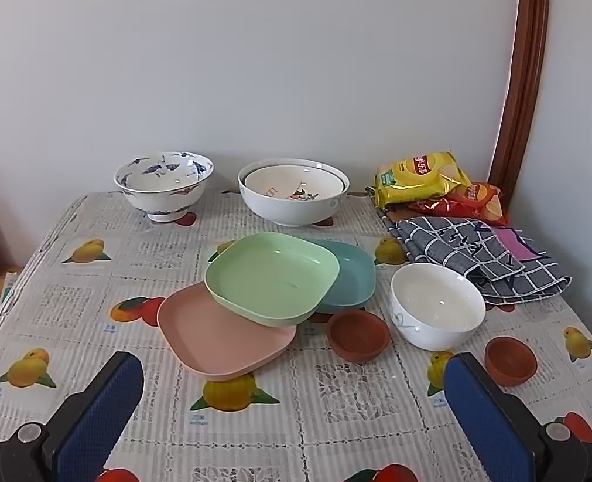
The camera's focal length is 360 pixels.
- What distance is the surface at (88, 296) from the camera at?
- approx. 43.0 cm
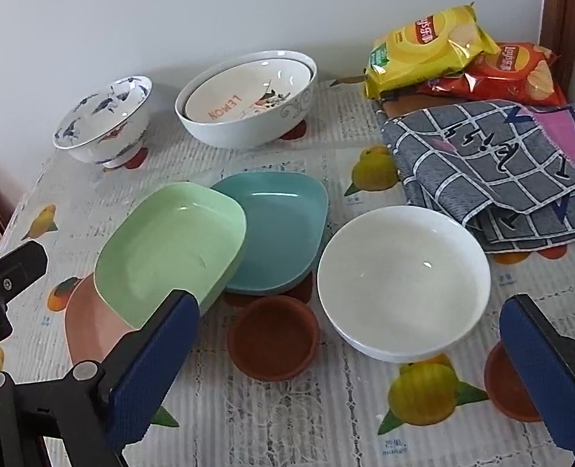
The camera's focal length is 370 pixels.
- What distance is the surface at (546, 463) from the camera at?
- approx. 17.5 cm
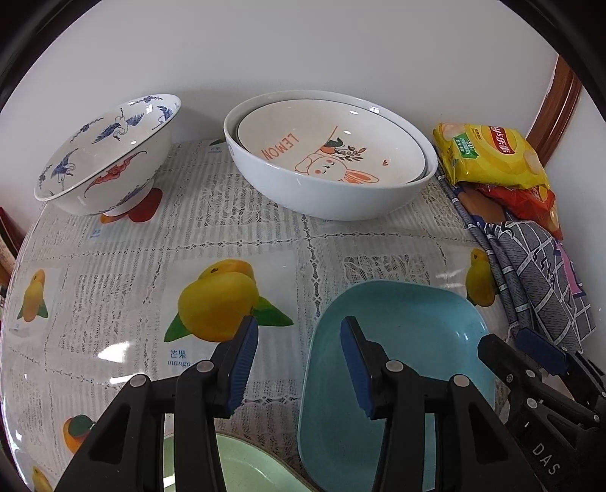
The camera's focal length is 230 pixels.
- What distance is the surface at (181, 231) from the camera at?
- approx. 18.5 cm
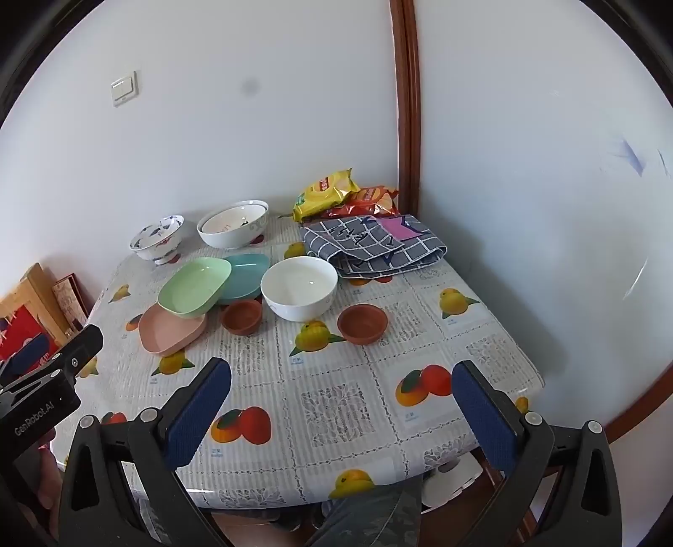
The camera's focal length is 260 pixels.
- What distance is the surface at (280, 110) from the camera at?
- approx. 57.4 cm
